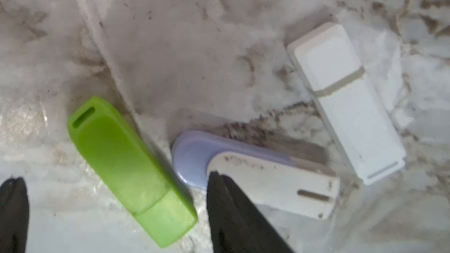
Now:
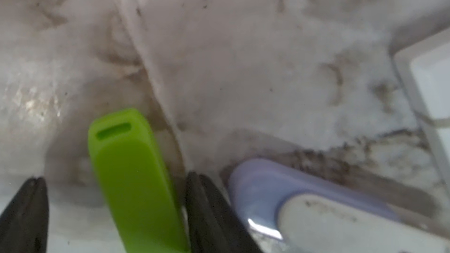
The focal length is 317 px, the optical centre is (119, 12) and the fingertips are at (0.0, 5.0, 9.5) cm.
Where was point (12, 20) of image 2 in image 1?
[4, 36]
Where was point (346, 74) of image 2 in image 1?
[256, 63]
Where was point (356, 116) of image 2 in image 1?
[266, 94]
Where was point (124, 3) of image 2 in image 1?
[90, 18]
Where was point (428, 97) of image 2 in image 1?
[309, 75]
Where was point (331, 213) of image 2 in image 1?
[244, 164]
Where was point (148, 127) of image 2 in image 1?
[112, 111]
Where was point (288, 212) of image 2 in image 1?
[215, 167]
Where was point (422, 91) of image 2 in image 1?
[304, 71]
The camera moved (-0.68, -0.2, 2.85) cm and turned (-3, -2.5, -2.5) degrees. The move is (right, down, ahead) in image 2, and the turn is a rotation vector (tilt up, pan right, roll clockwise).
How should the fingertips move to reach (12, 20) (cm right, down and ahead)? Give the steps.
Same point in image 1: (4, 36)
Lens distortion: small
With the camera's turn undone = (4, 36) rotated by (3, 2.5, 2.5) degrees = (19, 14)
Shift in x = 19 - 12 = 7 px, too small to triangulate
Depth ~ 9.2 cm
Right of the camera = (x - centre x) * depth / focal length = (12 - 119) * 9.2 / 317 = -3.1 cm
Down from the camera = (y - centre y) * depth / focal length = (20 - 12) * 9.2 / 317 = 0.2 cm
Offset = (right, down, depth) - fingertips = (-3.1, 0.2, 9.2) - (0.0, 5.0, 9.5) = (-3.1, -4.8, -0.3) cm
Is that point where the fingertips would close? no
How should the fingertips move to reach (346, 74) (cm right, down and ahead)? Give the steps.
Same point in image 1: (256, 63)
Lens distortion: small
With the camera's turn undone = (256, 63) rotated by (3, 2.5, 2.5) degrees = (270, 53)
Shift in x = 270 - 346 = -76 px
Pixels from centre = 270 - 119 = 151 px
Depth = (focal length * move right - pixels from centre * move ahead) / shift = (317 * (-0.68) - 151 * 2.85) / (-76) = (-215.56 - 430.35) / (-76) = -645.91 / (-76) = 8.5 cm
Right of the camera ~ 6.1 cm
Down from the camera ~ 1.5 cm
Offset = (right, down, depth) - fingertips = (6.1, 1.5, 8.5) - (0.0, 5.0, 9.5) = (6.1, -3.5, -1.0) cm
Is that point where the fingertips would close? no
